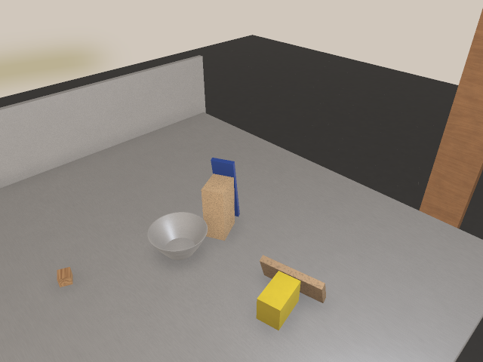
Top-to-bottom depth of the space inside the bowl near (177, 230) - 62 millimetres
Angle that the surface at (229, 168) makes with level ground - 80°
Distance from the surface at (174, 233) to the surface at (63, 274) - 292 millimetres
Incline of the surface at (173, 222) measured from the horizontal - 61°
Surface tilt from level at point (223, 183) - 0°
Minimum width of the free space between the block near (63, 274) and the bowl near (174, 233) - 199 millimetres
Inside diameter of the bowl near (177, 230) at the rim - 150 millimetres
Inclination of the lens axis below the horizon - 34°
